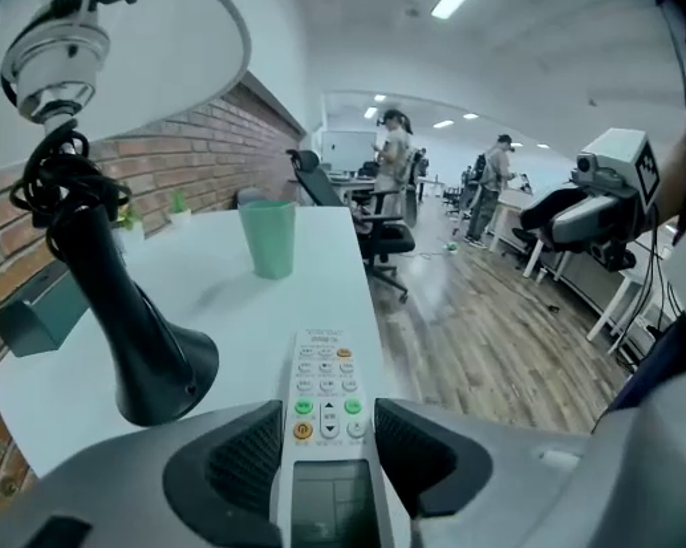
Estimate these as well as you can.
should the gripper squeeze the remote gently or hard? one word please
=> gently
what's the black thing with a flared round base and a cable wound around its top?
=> a lamp
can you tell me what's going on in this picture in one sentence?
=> a gripper is holding a white remote over a white table with a green cup and a black lamp on it, while people stand around in a big office-like room behind.
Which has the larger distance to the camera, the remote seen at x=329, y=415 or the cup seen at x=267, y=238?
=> The cup
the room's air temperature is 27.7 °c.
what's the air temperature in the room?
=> 27.7 °c
